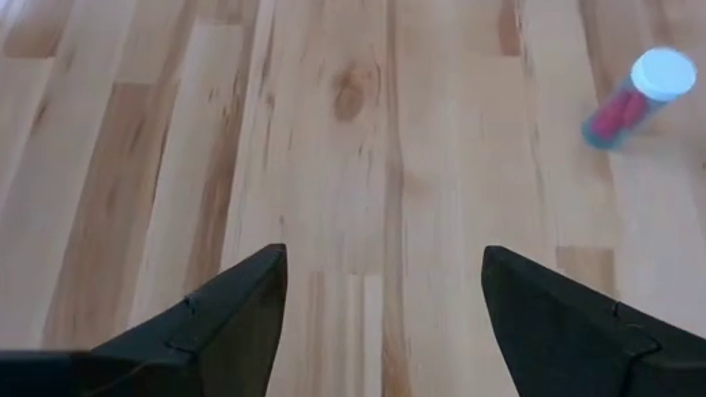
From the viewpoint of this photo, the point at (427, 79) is 27.8 centimeters away.
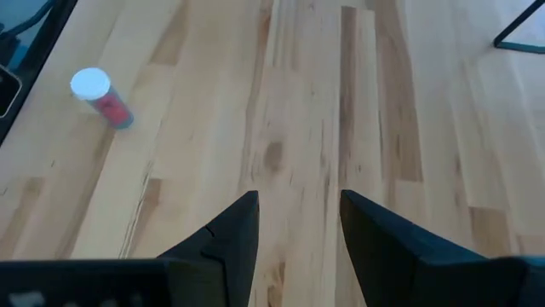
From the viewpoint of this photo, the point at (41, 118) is 26.2 centimeters away.
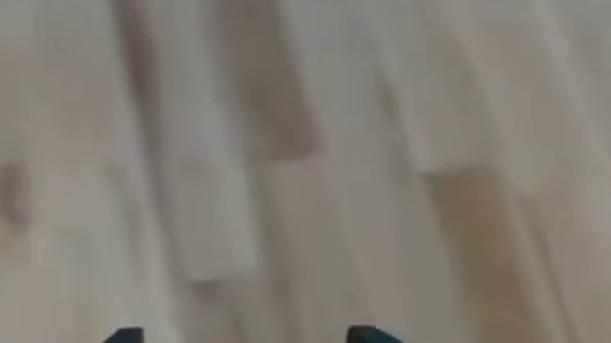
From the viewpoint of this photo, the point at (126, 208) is 30.1 centimeters away.
